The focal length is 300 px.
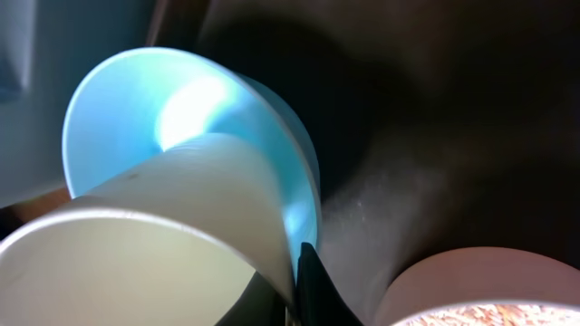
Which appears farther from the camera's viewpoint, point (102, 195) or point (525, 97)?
point (525, 97)

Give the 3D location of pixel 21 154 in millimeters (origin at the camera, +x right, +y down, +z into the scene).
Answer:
(-114, -3, 125)

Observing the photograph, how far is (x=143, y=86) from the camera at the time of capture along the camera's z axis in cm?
13.1

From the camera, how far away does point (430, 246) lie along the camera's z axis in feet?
0.454

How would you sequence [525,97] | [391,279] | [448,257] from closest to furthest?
[525,97] < [448,257] < [391,279]

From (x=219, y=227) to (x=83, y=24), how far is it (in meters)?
0.105

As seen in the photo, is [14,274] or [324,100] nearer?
[14,274]

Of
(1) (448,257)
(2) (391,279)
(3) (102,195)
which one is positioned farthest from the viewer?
(2) (391,279)

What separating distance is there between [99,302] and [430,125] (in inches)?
5.58

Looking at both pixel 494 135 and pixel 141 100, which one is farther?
pixel 141 100

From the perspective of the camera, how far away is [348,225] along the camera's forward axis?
14.8 centimetres

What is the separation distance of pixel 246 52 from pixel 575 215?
0.500 ft

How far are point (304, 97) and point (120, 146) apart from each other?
0.094 metres

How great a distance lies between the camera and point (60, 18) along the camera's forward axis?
0.107 m

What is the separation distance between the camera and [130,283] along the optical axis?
109 mm

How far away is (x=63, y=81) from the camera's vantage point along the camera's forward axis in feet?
0.399

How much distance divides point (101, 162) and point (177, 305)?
0.078 m

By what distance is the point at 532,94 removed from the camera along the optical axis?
0.107 meters

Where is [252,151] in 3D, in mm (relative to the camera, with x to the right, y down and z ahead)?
(-16, -4, 133)

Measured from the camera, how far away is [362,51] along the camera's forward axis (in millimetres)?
120

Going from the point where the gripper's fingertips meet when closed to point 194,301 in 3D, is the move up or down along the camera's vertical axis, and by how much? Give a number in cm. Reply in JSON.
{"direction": "down", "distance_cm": 2.0}

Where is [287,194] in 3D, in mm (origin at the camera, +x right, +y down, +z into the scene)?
(0, 16, 144)

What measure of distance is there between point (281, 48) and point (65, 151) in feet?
0.344

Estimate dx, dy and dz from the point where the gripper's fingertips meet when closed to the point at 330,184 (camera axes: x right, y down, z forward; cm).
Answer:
(2.1, -2.4, 4.9)

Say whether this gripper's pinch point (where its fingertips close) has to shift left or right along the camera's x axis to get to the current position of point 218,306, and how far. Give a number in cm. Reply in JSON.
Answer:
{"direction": "left", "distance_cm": 2.7}

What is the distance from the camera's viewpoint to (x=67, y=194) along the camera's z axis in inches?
8.50

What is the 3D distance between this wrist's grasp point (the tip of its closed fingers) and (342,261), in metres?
0.070
